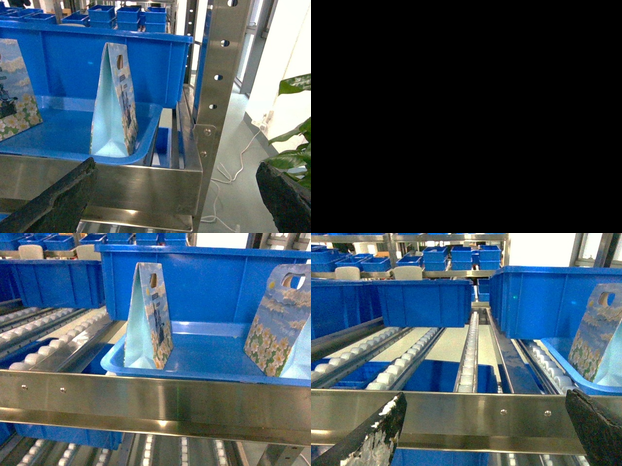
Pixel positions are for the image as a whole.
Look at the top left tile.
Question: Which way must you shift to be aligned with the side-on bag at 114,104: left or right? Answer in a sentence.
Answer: To reach the side-on bag at 114,104, the hand has to go left.

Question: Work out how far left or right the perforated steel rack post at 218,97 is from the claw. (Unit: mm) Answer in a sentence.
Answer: The lateral move that lines the hand up with the perforated steel rack post at 218,97 is 80 millimetres to the right.

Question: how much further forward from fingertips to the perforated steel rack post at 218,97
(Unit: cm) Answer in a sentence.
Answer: The remaining forward travel before the fingers are even with the perforated steel rack post at 218,97 is 21.0 centimetres.

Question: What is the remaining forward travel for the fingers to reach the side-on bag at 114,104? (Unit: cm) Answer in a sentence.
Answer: Ignoring sideways offset, the side-on bag at 114,104 is ahead of the fingertips along the gripper's axis by 15.6 centimetres.

